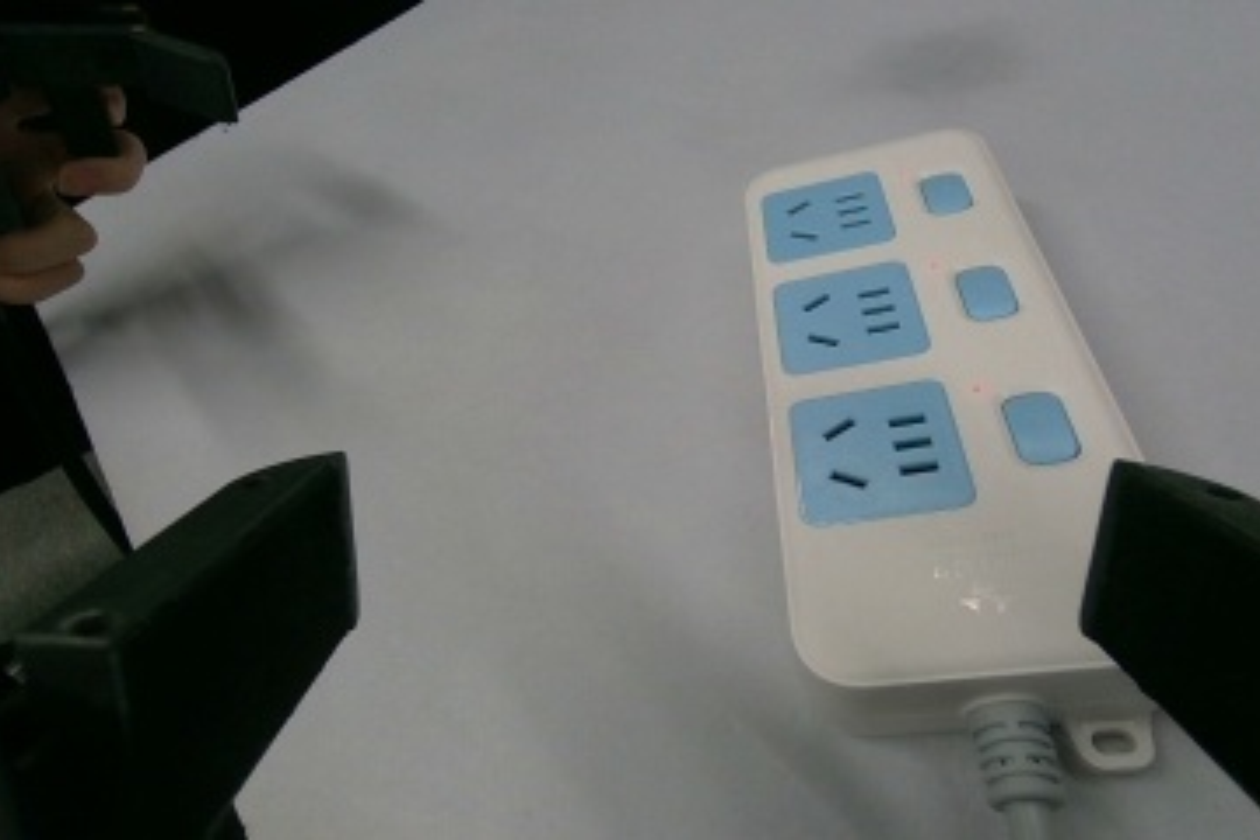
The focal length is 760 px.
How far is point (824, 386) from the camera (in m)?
0.18
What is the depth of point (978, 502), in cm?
14.7
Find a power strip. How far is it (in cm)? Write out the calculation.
Pixel: (946, 421)
Opposite edges: (774, 477), (1133, 440)
Apparent size = √((1133 - 774)² + (477 - 440)²) = 361 px
True size ≈ 7.0 cm
Distance from the camera = focal length · true size / apparent size = 760 · 7.0 / 361 = 14.7 cm
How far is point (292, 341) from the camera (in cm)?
31.9
